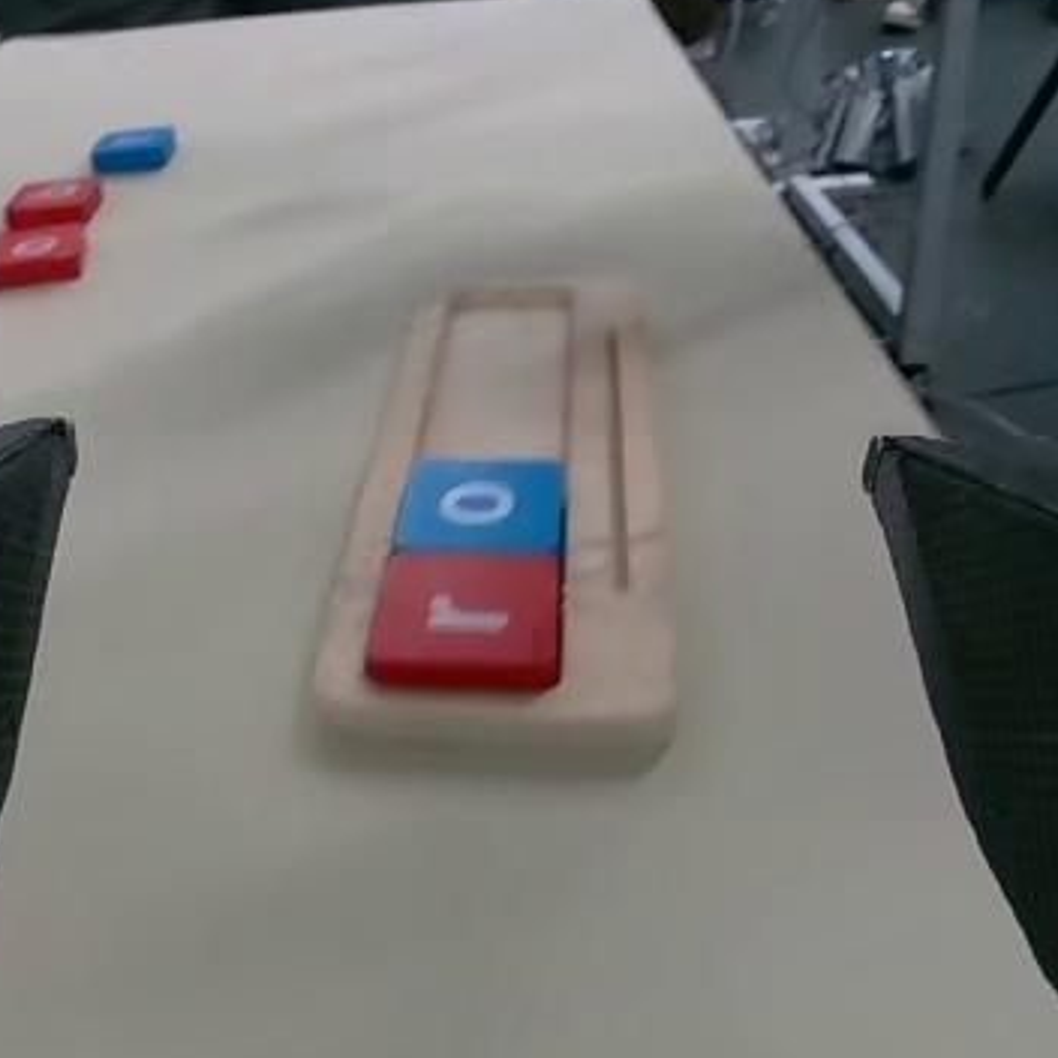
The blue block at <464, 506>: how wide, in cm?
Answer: 3.0 cm
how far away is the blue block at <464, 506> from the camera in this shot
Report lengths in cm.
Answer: 22.1 cm
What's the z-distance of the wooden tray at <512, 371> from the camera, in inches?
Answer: 10.9 in
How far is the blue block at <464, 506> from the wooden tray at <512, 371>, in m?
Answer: 0.062 m
